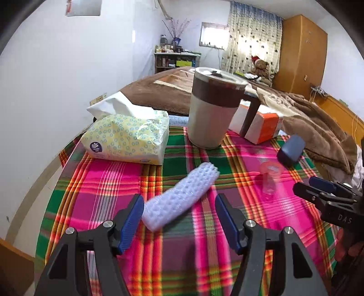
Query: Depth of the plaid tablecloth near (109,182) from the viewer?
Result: Roughly 18.0 centimeters
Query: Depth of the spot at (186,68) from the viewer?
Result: Roughly 137.3 centimeters
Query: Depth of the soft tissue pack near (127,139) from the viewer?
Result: Roughly 18.3 centimeters
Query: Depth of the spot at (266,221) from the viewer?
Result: Roughly 15.2 centimeters
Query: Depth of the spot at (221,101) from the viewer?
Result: Roughly 18.4 centimeters
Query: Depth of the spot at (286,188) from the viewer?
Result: Roughly 19.6 centimeters
